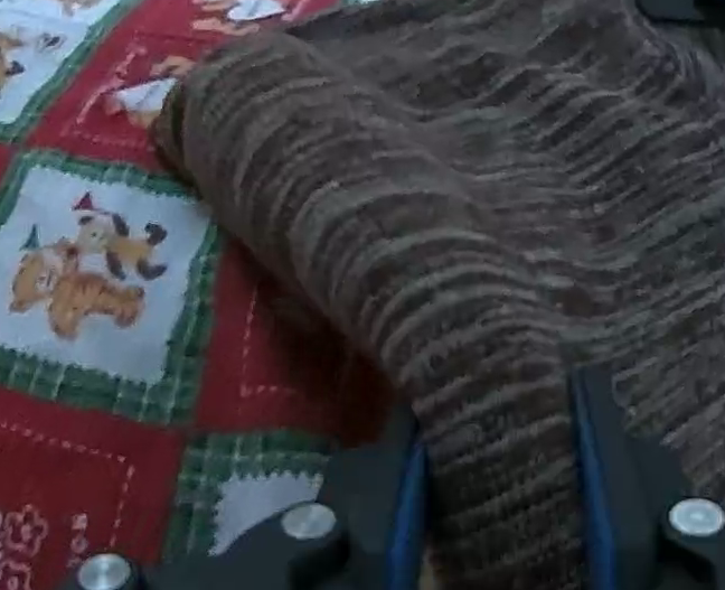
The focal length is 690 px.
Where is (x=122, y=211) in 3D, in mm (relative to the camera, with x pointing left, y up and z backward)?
(80, 25, -216)

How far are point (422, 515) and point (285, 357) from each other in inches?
3.72

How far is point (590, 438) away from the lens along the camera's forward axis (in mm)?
96

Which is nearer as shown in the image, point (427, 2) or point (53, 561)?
point (53, 561)

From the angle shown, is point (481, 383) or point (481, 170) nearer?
point (481, 383)

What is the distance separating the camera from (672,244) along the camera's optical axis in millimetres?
159

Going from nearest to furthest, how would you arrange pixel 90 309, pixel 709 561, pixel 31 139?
pixel 709 561, pixel 90 309, pixel 31 139

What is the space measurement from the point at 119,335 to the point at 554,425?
0.129m

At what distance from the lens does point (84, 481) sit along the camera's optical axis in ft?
0.521

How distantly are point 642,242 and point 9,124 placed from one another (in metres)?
0.227

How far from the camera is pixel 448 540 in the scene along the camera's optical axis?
108 millimetres

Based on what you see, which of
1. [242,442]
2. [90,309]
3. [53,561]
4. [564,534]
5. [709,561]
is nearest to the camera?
[709,561]

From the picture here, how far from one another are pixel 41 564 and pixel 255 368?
0.258 ft

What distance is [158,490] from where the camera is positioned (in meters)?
0.160

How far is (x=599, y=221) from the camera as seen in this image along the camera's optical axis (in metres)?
0.164

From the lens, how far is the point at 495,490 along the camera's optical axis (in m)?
0.103

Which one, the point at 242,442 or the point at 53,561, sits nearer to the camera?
the point at 53,561

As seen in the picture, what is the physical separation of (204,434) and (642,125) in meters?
0.145

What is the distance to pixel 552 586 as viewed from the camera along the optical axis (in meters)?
0.099

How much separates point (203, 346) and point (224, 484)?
41 mm

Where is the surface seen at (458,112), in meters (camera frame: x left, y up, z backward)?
(-0.026, 0.050, -0.183)

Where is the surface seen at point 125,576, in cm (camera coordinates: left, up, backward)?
(2.9, -3.3, -7.4)

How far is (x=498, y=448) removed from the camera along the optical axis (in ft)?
0.340
